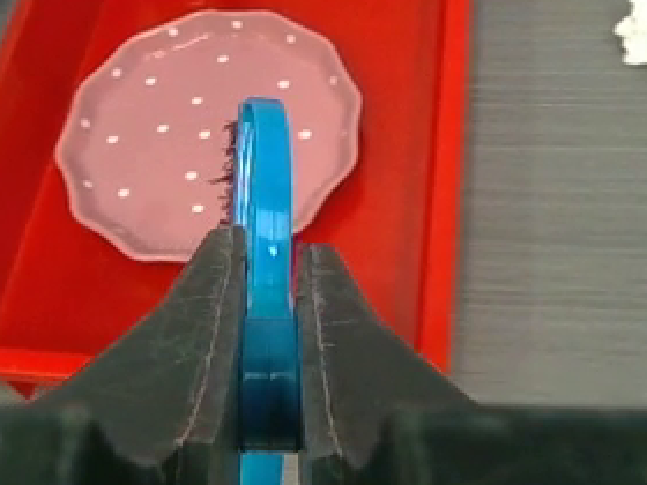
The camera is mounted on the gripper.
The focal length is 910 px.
Between the surface at (405, 396) and the surface at (627, 65), which is further from where the shot was taken?
The surface at (627, 65).
distance from camera to the surface at (636, 303) in centimeters? Roughly is fine. Write numbers in words.
Fifty-one centimetres.
what depth is the surface at (571, 227) at
In centimeters, please. Roughly is fine. Write numbers in words.
Fifty-four centimetres.
Distance of the surface at (585, 183) from the lens in centimeters? Roughly is fine. Write numbers in words.
Fifty-five centimetres.
Now find how far the surface at (47, 338) is from the surface at (627, 65). In centimeters, please. Roughly is fine. Write numbers in words.
Forty centimetres.
How far away does the surface at (375, 178) sit from the point where this was shot in centimeters? Roughly is fine. Write numbers in words.
Fifty-seven centimetres.
